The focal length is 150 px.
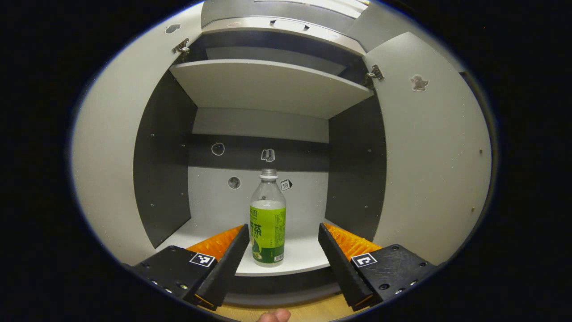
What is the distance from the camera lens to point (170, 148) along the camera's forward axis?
0.799 feet

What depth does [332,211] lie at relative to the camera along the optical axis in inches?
16.93

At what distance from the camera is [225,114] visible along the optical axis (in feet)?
1.276

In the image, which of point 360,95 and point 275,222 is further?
point 360,95

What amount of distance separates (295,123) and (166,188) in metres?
0.422

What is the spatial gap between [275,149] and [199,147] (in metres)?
0.231

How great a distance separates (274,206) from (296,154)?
27.7 cm

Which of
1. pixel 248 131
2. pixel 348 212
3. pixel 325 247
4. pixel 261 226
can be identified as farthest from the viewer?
pixel 248 131

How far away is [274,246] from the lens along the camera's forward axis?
0.628ft

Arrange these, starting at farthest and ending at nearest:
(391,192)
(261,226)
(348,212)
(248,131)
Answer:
(248,131) → (348,212) → (391,192) → (261,226)

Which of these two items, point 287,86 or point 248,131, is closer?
point 287,86

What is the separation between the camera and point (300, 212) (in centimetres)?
45.8

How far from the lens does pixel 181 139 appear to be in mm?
299

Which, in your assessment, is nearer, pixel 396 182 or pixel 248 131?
pixel 396 182

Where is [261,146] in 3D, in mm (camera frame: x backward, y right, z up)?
(-418, -72, 58)

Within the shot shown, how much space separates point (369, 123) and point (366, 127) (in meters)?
0.016

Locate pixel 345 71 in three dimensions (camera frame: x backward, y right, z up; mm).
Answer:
(-340, 193, 333)

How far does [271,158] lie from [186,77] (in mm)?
350

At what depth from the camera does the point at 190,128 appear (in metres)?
0.346

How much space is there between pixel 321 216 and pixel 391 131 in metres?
0.398

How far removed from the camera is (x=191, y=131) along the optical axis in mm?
358

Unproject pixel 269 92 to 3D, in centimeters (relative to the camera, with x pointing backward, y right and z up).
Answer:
(-31.9, -4.1, 20.1)

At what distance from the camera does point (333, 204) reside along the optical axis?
435 mm
